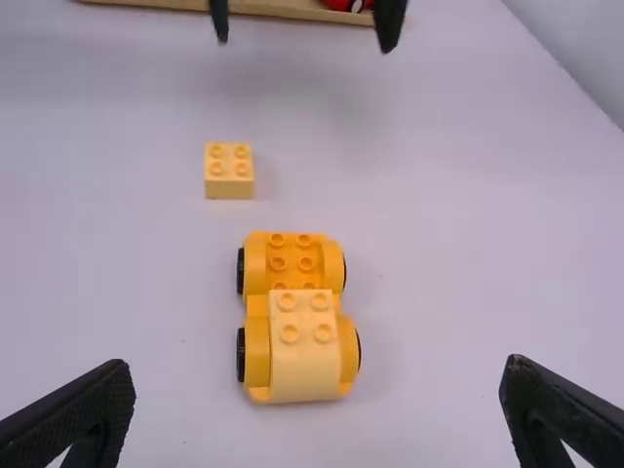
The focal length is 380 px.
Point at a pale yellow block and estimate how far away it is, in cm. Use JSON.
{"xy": [302, 314], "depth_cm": 18.1}
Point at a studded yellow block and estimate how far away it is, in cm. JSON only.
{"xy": [228, 161], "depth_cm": 25.6}
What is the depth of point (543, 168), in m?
0.351
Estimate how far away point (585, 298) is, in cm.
27.2
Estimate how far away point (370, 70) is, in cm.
38.9
